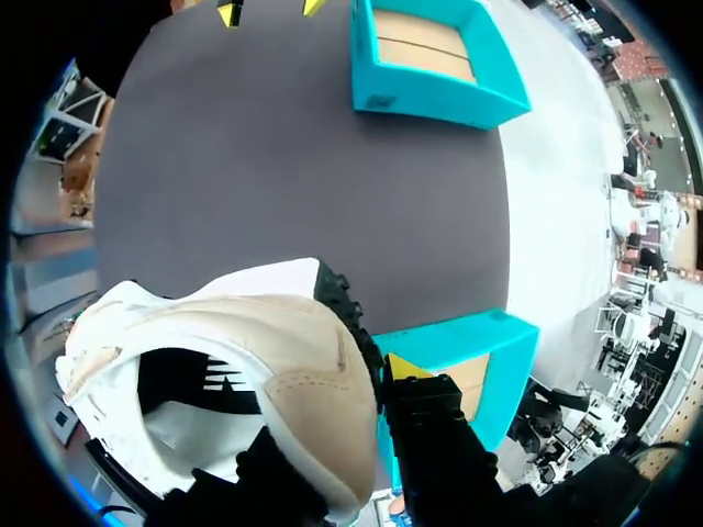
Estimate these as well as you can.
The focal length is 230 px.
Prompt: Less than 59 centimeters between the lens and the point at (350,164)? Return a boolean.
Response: True

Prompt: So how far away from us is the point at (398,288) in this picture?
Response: 40.7 centimeters

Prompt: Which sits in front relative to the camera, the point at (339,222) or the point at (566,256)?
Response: The point at (339,222)

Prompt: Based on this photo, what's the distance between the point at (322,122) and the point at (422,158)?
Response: 18.9 centimeters

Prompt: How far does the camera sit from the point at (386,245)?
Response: 39.0 centimeters

